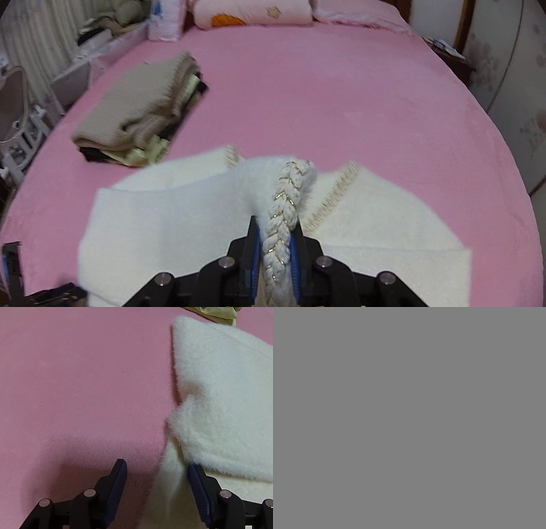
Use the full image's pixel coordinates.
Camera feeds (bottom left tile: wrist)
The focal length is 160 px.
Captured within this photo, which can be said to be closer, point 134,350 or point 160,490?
point 160,490

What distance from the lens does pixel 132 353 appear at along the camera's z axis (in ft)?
0.511

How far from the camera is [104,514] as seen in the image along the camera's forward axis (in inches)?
2.54

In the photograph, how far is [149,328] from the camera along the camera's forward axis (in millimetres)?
175

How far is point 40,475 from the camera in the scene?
10.7 cm

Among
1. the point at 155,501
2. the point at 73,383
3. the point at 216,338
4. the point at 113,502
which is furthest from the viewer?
the point at 216,338

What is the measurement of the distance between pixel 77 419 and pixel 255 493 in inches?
7.04

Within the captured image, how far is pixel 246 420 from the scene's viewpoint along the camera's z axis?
0.123 m

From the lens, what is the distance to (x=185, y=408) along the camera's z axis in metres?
0.122

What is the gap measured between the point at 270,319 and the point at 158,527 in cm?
58.3

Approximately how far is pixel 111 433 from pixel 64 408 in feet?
0.159

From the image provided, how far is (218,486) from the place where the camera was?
76 mm

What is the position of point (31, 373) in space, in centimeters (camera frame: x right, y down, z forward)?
(-11.5, -4.8, 13.8)

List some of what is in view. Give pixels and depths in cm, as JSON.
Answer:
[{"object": "white fluffy garment", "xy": [241, 393], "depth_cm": 13.4}, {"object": "pink bed", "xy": [53, 377], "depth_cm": 13.8}]

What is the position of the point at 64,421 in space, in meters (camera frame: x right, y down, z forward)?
(-0.061, 0.002, 0.125)

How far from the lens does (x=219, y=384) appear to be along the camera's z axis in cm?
13.2

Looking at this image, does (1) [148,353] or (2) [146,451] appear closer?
(2) [146,451]

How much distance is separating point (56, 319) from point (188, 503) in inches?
10.60
